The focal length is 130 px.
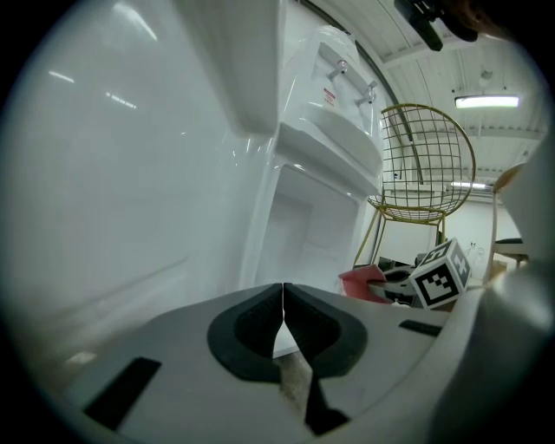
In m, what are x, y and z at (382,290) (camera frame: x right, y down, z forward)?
(0.204, 0.139, 0.200)

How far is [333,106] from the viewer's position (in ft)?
0.71

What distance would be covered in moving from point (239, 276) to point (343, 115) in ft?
0.85

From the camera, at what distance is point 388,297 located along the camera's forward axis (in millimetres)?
189

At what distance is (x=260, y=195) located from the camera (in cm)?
14.2

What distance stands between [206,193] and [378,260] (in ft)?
4.04

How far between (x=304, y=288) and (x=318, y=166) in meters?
0.20

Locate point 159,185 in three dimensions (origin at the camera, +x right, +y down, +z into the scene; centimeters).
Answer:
(-8.2, -2.4, 6.9)

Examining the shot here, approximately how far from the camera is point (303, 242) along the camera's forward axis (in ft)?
1.41

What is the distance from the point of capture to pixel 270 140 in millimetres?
138

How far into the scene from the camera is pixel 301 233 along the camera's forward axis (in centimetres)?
42.2

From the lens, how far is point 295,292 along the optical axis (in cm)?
8.7

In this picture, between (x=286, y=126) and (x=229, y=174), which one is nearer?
(x=229, y=174)

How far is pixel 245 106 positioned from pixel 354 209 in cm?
31.3

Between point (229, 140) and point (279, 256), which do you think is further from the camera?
point (279, 256)

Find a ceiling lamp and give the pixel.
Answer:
(489,101)

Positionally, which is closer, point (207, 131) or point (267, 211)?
point (207, 131)

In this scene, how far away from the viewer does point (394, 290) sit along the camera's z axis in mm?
177
